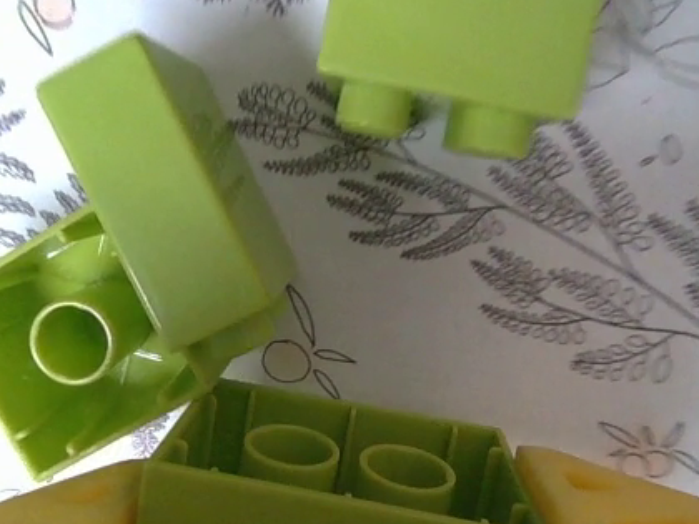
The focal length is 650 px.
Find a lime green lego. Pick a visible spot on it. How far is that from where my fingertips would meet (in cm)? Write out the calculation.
Where the fingertips would meet: at (332, 486), depth ≈ 9.3 cm
Lime green lego: at (473, 19), depth ≈ 7.6 cm
Forward = object depth - fingertip depth = 7.6 - 9.3 = -1.7 cm
Right of the fingertips ≈ 1.6 cm
Down from the fingertips ≈ -6.2 cm
Total distance = sqrt(forward^2 + right^2 + down^2) = sqrt((-1.7)^2 + 1.6^2 + (-6.2)^2) = 6.6 cm
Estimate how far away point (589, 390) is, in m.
0.112
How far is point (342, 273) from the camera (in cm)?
11.2
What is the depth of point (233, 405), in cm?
9.5
